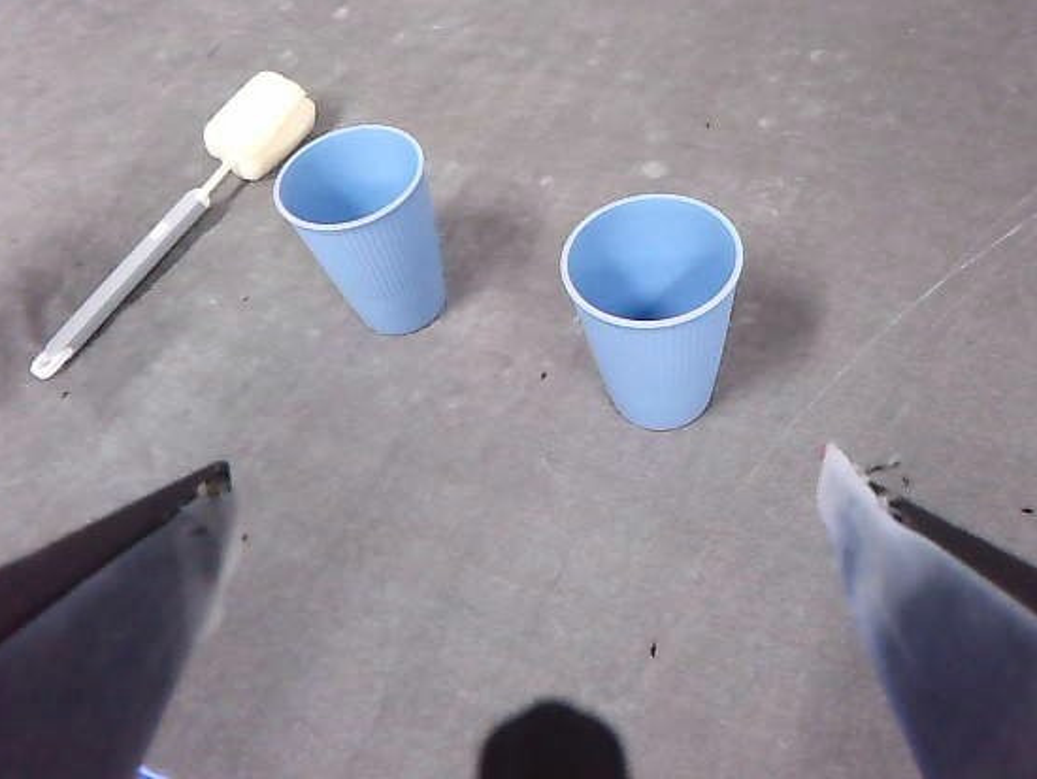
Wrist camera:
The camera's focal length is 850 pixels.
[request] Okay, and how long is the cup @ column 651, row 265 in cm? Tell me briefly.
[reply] Roughly 12 centimeters at its longest.
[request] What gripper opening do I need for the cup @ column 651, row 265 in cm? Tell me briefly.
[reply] Close to 7 centimeters.
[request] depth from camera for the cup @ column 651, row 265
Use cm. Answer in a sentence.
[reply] It's roughly 44 centimeters from the lens.
